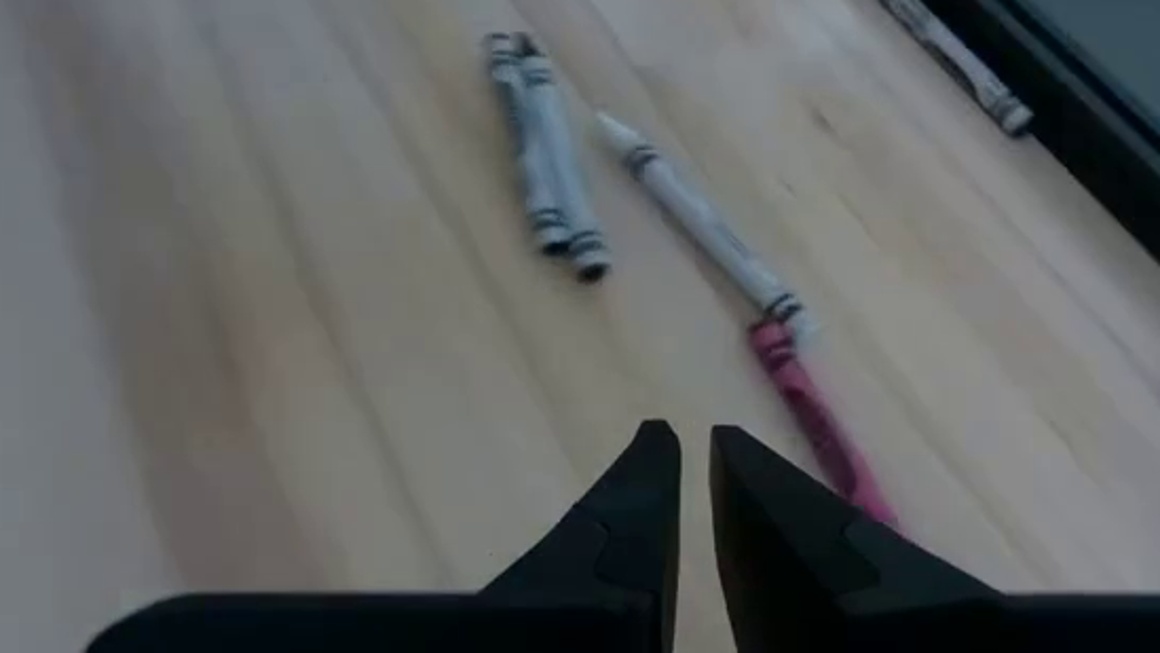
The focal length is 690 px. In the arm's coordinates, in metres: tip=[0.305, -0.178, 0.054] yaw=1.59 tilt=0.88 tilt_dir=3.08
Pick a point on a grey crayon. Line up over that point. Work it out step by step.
Grey crayon: pixel (546, 214)
Where the gripper would land: (657, 534)
Gap right in the picture ≈ -0.030 m
Gap up in the picture ≈ 0.082 m
Picture right, in the arm's axes = (cos(yaw), sin(yaw)) = (cos(1.59), sin(1.59)) = (-0.019, 1.000)
Picture up, in the arm's axes = (-sin(yaw), cos(yaw)) = (-1.000, -0.019)
Move = gap right * picture right + gap up * picture up = -0.030 * (-0.019, 1.000) + 0.082 * (-1.000, -0.019) = (-0.081, -0.032) m
New position = tip + move = (0.305, -0.178) + (-0.081, -0.032) = (0.224, -0.210) m
Distance to move = sqrt((-0.081)^2 + (-0.032)^2) = 0.087 m
Lined up before moving (within 0.02 m)? 0.087 >= 0.02, so no
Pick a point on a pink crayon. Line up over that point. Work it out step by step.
Pink crayon: pixel (842, 457)
Where the gripper would land: (657, 534)
Gap right in the picture ≈ 0.045 m
Gap up in the picture ≈ 0.019 m
Picture right, in the arm's axes = (cos(yaw), sin(yaw)) = (cos(1.59), sin(1.59)) = (-0.019, 1.000)
Picture up, in the arm's axes = (-sin(yaw), cos(yaw)) = (-1.000, -0.019)
Move = gap right * picture right + gap up * picture up = 0.045 * (-0.019, 1.000) + 0.019 * (-1.000, -0.019) = (-0.020, 0.045) m
New position = tip + move = (0.305, -0.178) + (-0.020, 0.045) = (0.285, -0.133) m
Distance to move = sqrt((-0.020)^2 + 0.045^2) = 0.049 m
Lined up before moving (within 0.02 m)? 0.049 >= 0.02, so no
